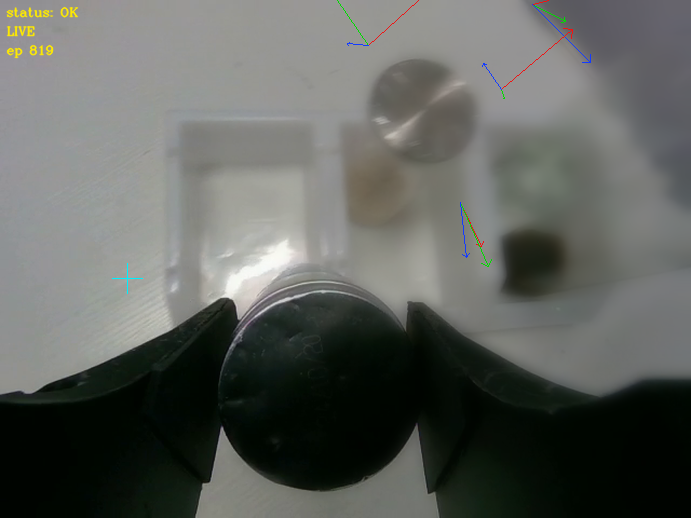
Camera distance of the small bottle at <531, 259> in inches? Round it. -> 15
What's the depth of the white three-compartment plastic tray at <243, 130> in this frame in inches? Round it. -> 13
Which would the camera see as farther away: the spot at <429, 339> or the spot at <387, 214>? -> spot at <387, 214>
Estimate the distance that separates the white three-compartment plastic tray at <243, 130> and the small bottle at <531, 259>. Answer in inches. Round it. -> 11
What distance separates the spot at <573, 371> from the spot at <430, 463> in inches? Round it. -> 14
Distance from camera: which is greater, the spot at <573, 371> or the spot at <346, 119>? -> spot at <573, 371>
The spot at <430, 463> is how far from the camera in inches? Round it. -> 4
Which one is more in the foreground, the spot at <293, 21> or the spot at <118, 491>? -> spot at <118, 491>
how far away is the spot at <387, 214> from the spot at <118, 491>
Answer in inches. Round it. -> 13
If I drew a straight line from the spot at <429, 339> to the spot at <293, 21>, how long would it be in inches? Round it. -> 17
